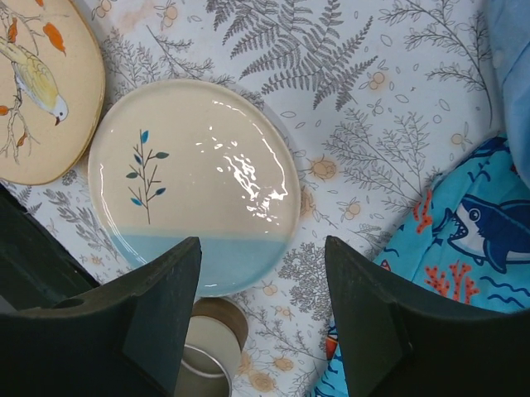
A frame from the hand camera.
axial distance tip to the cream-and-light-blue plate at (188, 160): 14cm.
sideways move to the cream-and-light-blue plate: 7cm left.
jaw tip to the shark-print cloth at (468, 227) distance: 17cm.
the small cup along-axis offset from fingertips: 2cm.
